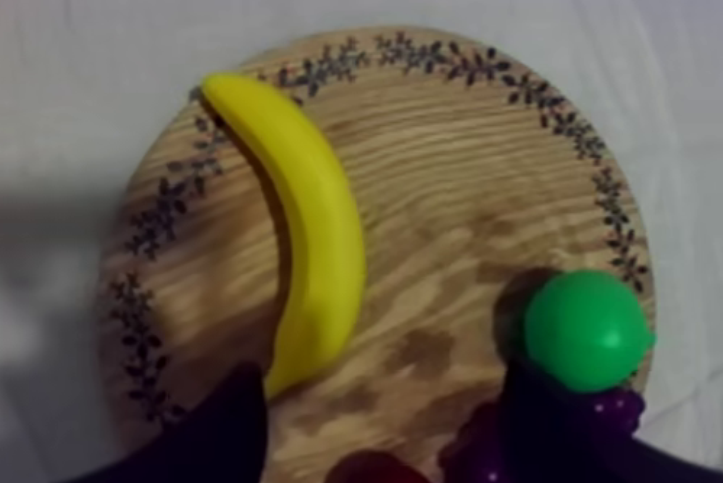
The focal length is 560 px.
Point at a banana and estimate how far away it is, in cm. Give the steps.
Location: (316, 247)
Edges: (265, 84), (326, 369)
Size in pixels = sqrt((326 - 265)^2 + (369 - 84)^2) = 291 px
Real size ≈ 13.5 cm
Depth = focal length * real size / size in pixels = 560 * 13.5 / 291 = 26.0 cm
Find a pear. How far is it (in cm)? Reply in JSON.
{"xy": [587, 332], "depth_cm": 26.7}
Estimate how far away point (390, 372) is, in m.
0.299
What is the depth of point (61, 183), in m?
0.247
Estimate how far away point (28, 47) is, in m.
0.241
